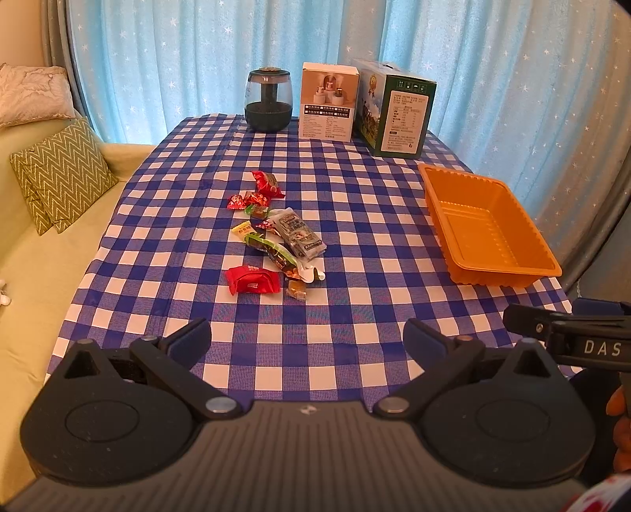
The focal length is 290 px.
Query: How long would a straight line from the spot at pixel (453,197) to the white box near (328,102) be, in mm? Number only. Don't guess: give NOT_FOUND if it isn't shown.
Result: 363
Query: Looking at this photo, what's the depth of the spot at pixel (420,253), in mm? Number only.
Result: 439
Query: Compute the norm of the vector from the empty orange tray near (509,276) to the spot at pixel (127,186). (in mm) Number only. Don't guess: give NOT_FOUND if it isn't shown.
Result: 702
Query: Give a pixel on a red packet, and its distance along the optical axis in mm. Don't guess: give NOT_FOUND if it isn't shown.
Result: (252,280), 351 millimeters
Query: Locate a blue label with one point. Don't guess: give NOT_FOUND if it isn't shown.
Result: NOT_FOUND
